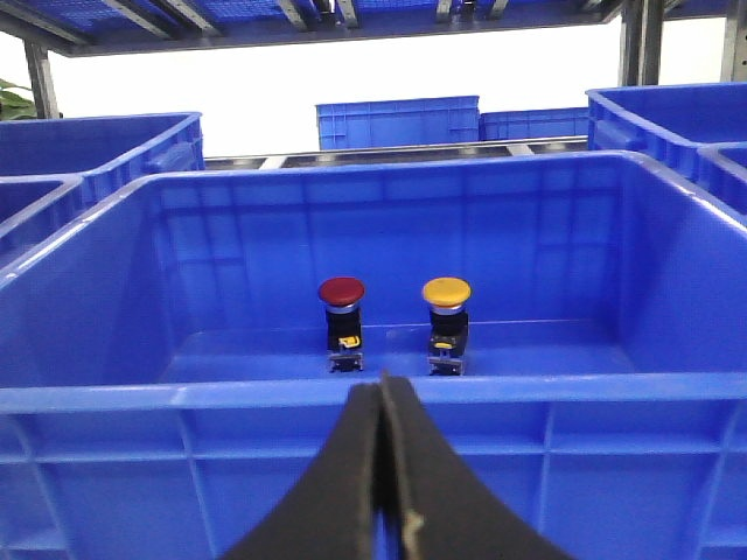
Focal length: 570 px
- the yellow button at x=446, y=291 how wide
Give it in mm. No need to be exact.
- About 40 mm.
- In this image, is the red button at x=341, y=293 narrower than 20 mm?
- No.
